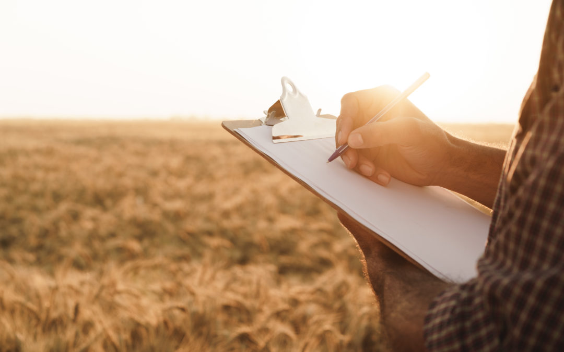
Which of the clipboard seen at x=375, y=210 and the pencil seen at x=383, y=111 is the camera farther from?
The pencil.
